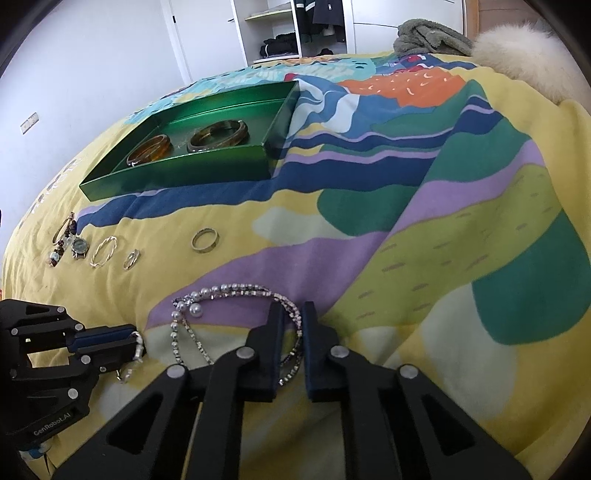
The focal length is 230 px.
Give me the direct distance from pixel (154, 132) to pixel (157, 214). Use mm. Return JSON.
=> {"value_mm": 296}
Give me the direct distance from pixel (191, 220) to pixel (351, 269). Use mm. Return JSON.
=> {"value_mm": 126}
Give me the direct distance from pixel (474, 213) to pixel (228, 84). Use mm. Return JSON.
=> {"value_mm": 634}
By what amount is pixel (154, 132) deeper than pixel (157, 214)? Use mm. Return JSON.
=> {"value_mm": 163}
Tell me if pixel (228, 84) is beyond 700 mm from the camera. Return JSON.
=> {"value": false}
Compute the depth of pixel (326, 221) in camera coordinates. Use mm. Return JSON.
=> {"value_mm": 132}
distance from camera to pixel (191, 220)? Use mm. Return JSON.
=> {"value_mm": 165}
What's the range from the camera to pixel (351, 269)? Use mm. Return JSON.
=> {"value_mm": 111}
